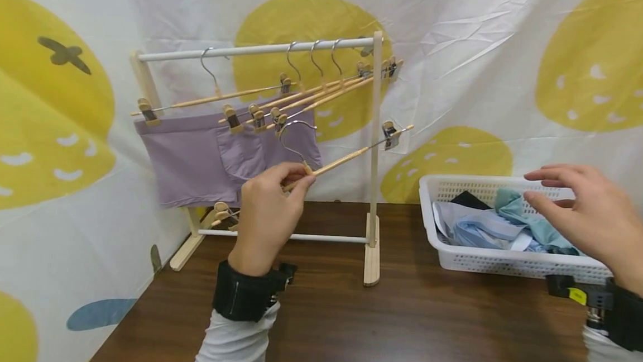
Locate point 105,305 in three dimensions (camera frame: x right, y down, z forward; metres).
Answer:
(-0.372, 0.237, 0.486)

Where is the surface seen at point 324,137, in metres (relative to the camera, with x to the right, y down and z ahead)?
(0.006, -0.112, 0.664)

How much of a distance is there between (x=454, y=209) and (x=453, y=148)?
0.514 ft

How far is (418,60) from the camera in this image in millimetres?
574

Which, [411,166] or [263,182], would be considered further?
[411,166]

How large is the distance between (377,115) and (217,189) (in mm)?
391

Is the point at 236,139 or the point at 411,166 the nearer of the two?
the point at 236,139

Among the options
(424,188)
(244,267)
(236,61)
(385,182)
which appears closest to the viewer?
(244,267)

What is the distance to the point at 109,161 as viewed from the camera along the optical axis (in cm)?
46.9

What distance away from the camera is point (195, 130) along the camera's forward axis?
54.2 centimetres

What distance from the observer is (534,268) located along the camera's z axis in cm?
51.6

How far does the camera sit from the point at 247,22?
0.526m

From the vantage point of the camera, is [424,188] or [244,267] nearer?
[244,267]

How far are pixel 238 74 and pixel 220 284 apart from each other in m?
0.469

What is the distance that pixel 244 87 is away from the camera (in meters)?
0.602

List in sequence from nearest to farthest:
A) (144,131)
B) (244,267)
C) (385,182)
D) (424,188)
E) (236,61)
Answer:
(244,267) < (144,131) < (236,61) < (424,188) < (385,182)

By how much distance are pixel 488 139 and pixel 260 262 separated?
58.2cm

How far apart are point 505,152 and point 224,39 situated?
2.169ft

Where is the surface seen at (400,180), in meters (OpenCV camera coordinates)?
(0.202, -0.002, 0.742)

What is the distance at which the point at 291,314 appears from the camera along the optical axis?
0.498 meters

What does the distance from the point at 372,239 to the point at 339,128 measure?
28.2 cm

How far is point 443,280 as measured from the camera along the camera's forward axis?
0.568 meters

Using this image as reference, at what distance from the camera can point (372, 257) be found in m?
0.605
